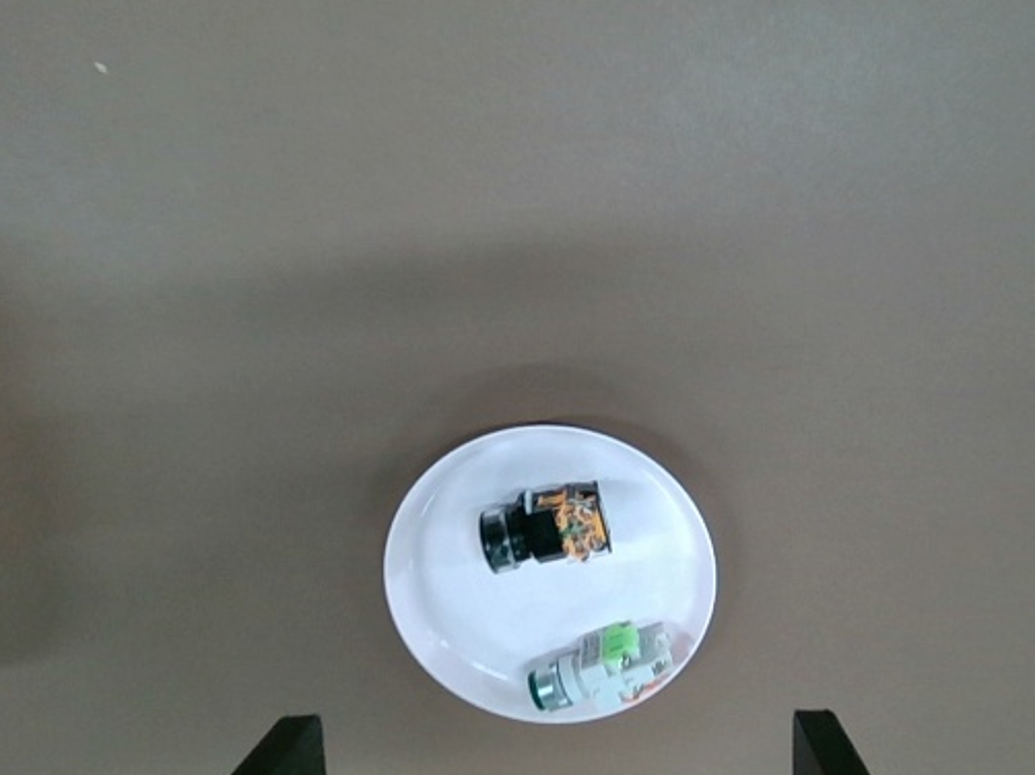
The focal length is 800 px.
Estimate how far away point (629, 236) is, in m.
0.40
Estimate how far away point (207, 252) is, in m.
0.41
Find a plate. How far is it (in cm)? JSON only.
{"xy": [479, 625], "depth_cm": 46.8}
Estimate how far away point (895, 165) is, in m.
0.39
